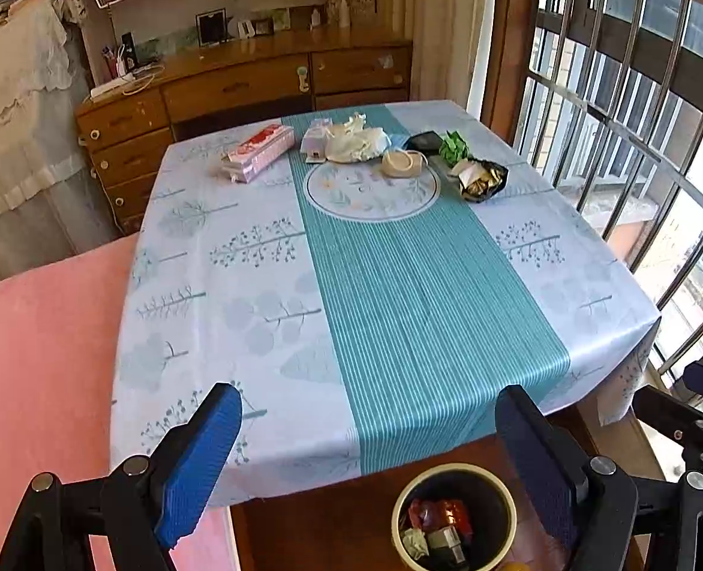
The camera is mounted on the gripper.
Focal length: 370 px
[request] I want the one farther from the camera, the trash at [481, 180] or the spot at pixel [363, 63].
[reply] spot at pixel [363, 63]
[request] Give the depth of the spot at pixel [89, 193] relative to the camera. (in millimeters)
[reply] 1162
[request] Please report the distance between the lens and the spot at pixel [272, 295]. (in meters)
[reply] 0.428
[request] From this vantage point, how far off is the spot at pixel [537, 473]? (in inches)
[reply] 3.2
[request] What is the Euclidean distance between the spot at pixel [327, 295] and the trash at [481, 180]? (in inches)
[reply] 11.1
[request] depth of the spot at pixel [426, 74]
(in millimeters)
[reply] 1000
